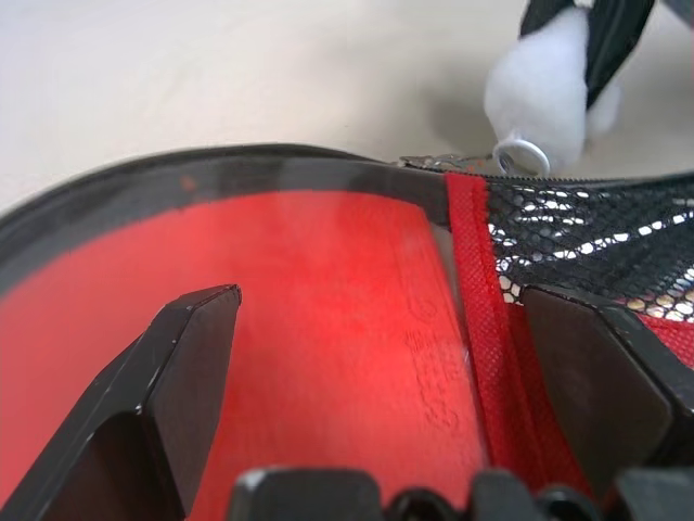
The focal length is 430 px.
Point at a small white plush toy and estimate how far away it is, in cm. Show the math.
Position in the image: (536, 91)
Opposite edges: (519, 41), (585, 139)
Apparent size = √((585 - 519)² + (139 - 41)²) = 118 px
Actual size ≈ 4.1 cm
Depth = focal length × actual size / apparent size = 430 × 4.1 / 118 = 14.9 cm
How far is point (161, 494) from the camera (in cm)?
6.4
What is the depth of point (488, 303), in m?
0.108
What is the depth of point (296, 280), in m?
0.126
